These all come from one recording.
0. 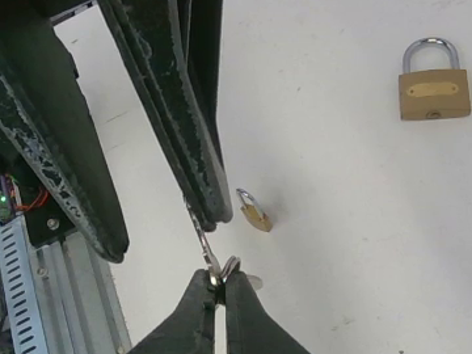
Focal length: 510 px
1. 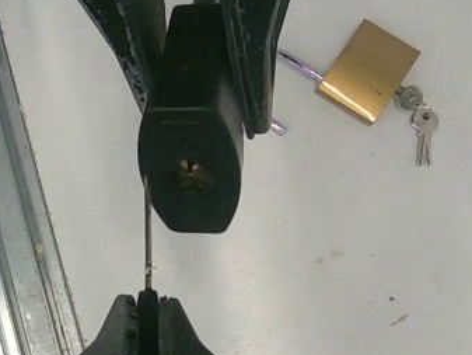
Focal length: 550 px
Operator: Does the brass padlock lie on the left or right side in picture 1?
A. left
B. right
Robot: B
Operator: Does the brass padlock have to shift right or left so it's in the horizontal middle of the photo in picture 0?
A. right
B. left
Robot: B
